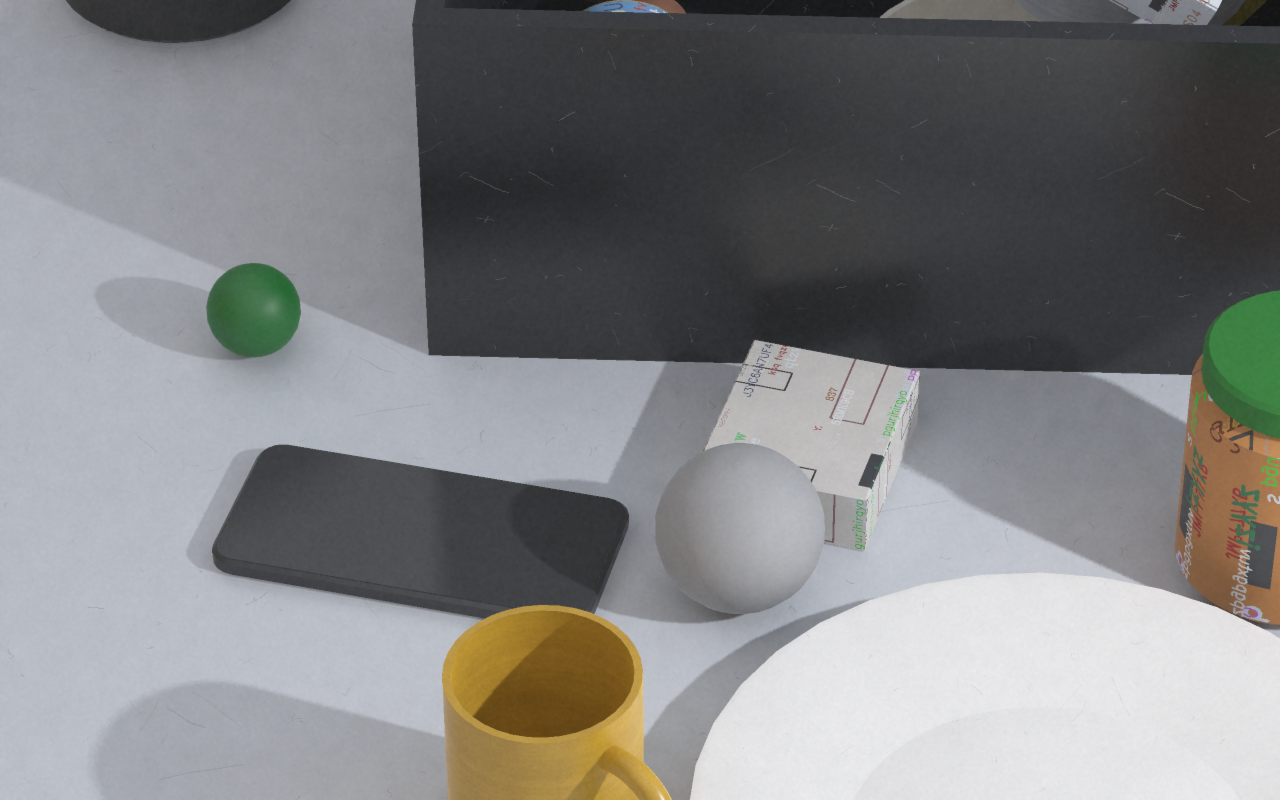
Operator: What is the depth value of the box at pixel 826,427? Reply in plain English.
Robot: 1.71 m, roughly.
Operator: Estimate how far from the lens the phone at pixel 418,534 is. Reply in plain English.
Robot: 1.69 m, roughly.
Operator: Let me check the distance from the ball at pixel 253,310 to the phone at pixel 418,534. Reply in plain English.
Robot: ~0.14 m
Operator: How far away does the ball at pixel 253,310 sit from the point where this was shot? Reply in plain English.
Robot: Looks like 1.76 m.
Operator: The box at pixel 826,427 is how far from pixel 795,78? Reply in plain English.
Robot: I'd say 0.14 m.
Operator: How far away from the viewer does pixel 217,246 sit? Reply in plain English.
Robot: I'd say 1.85 m.
